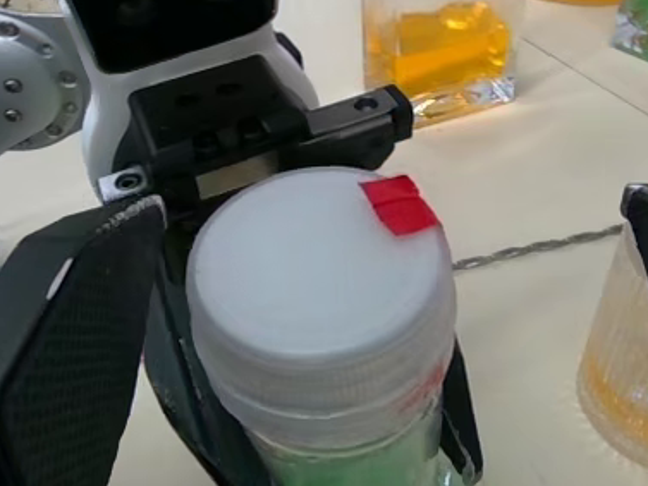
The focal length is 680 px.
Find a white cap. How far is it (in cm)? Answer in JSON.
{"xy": [324, 313], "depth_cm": 9.6}
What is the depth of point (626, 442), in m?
0.26
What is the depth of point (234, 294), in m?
0.10
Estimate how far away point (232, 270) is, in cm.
10.3
